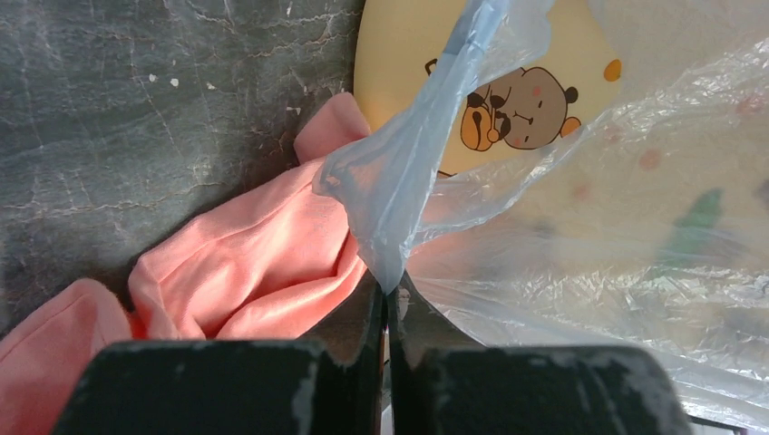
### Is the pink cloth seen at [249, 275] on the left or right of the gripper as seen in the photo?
left

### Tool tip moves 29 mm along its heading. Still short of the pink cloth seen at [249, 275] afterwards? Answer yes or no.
no

